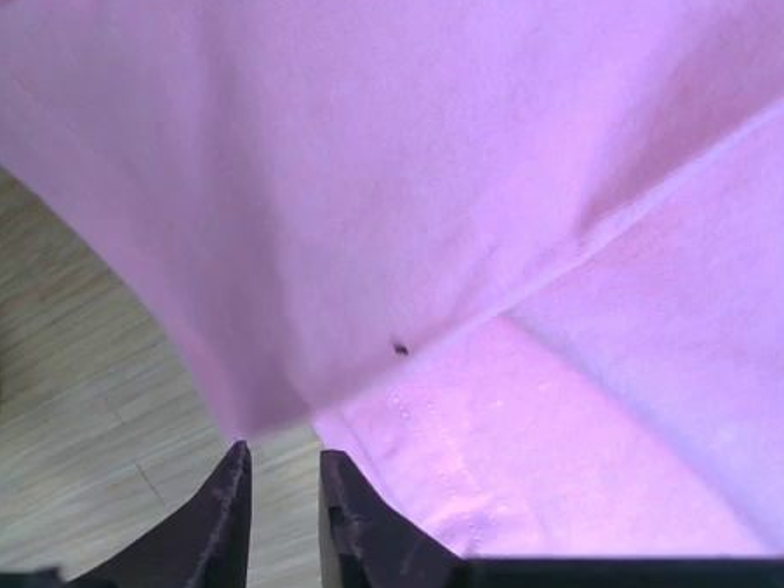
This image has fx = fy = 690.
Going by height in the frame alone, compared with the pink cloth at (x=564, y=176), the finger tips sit lower.
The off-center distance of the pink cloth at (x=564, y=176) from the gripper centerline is 5.6 cm to the right.
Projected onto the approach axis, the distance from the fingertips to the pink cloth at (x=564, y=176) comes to 3.7 cm.
